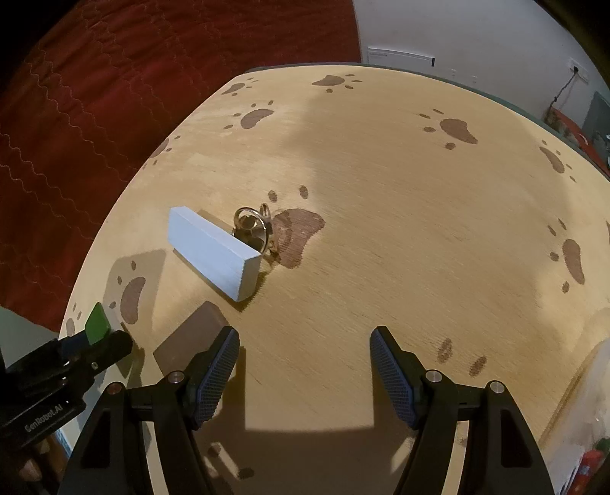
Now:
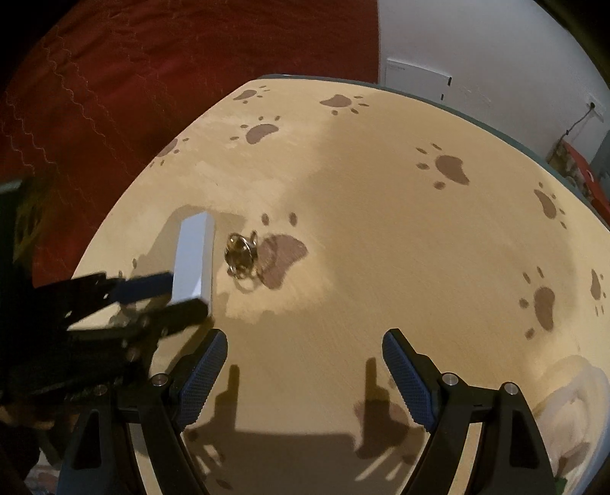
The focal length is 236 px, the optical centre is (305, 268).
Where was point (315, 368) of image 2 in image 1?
[351, 352]
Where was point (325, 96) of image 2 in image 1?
[316, 78]
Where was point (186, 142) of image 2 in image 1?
[178, 140]
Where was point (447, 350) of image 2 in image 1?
[491, 313]
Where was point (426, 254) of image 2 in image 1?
[451, 213]
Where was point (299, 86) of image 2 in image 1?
[288, 72]
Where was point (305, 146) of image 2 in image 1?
[304, 122]
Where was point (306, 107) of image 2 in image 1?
[298, 90]
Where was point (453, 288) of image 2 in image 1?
[485, 246]
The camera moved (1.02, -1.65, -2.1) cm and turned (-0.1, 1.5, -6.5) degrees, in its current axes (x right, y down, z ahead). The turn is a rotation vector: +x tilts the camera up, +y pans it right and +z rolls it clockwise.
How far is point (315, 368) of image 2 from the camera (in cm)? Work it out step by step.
Same point in image 1: (351, 352)
Lens distortion: too large to triangulate
Depth by eye ≈ 14.2 cm
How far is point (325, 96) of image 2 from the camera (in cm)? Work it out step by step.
Same point in image 1: (316, 78)
Lens distortion: too large to triangulate
Depth by eye ≈ 26.5 cm
